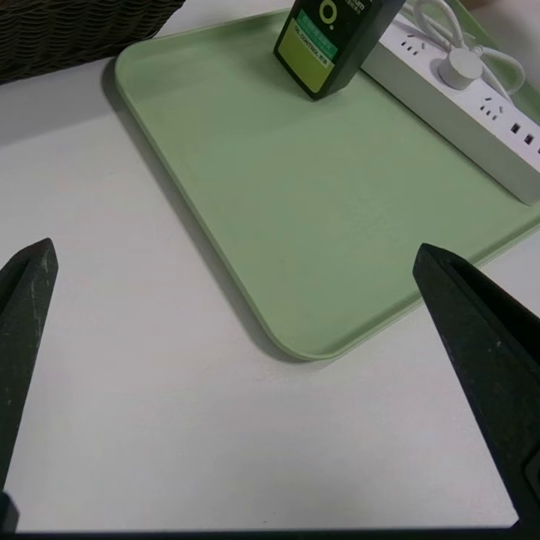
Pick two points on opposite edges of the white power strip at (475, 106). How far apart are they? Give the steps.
Real size ≈ 5.6 cm
Endpoints: (448, 139), (491, 87)
Apparent size = √((491 − 448)² + (139 − 87)²) = 67 px
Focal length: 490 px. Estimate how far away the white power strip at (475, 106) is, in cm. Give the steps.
Distance = focal length × real size / apparent size = 490 × 5.6 / 67 = 41.0 cm
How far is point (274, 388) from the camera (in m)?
0.29
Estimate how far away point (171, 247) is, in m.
0.32
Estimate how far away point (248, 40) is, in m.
0.41
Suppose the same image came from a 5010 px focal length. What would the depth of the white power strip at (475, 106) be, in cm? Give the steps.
Distance = focal length × real size / apparent size = 5010 × 5.6 / 67 = 418.7 cm
